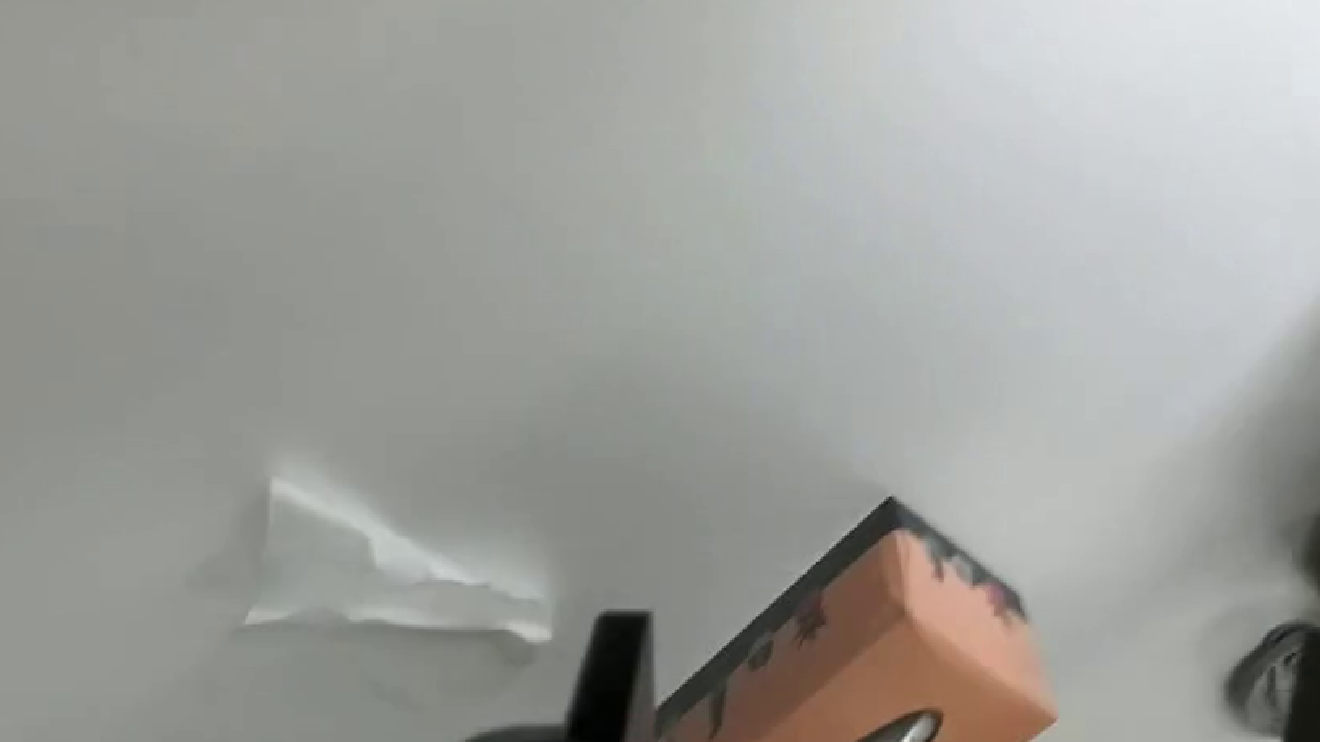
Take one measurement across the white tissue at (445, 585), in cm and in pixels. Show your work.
True size ≈ 18.1 cm
Opposite edges: (262, 550), (550, 606)
Apparent size = √((550 − 262)² + (606 − 550)²) = 293 px
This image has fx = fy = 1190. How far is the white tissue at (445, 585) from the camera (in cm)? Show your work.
Distance from the camera = focal length × true size ÷ apparent size = 1190 × 18.1 ÷ 293 = 73.5 cm
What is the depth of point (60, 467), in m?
0.721
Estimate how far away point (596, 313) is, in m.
0.670
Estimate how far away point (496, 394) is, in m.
0.696
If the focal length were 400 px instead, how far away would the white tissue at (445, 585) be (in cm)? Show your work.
Distance from the camera = focal length × true size ÷ apparent size = 400 × 18.1 ÷ 293 = 24.7 cm
